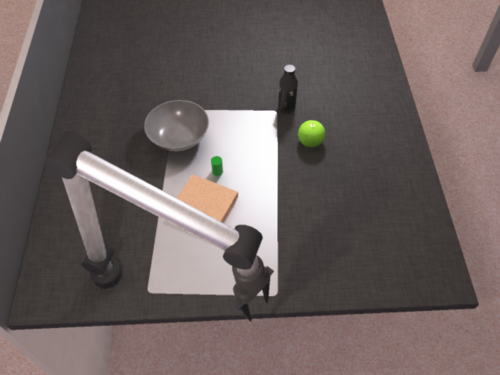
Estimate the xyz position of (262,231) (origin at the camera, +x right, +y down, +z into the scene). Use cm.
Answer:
(3.3, 11.4, 133.0)

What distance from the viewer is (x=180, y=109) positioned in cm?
153.6

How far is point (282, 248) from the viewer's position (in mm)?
1303

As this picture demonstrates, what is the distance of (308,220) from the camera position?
4.427 feet

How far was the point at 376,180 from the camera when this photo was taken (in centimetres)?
142.3

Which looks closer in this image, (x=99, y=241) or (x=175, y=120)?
(x=99, y=241)

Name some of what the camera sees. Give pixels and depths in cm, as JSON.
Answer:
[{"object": "cylinder", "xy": [216, 166], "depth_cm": 139.7}, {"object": "bottle", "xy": [287, 91], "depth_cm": 148.9}]

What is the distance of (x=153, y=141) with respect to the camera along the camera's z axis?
146.0 centimetres

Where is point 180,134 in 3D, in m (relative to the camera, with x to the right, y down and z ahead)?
(-0.204, -0.156, 1.517)

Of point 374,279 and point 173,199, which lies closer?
point 173,199

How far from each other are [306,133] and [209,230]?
0.664 meters

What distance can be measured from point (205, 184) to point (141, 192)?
21.62 inches

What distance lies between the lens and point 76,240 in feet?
4.331

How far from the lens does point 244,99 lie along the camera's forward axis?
160.5 cm

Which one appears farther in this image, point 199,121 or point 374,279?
point 199,121

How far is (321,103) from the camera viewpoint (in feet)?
5.226

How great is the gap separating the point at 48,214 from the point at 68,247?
0.124 meters

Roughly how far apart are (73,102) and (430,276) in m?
1.156
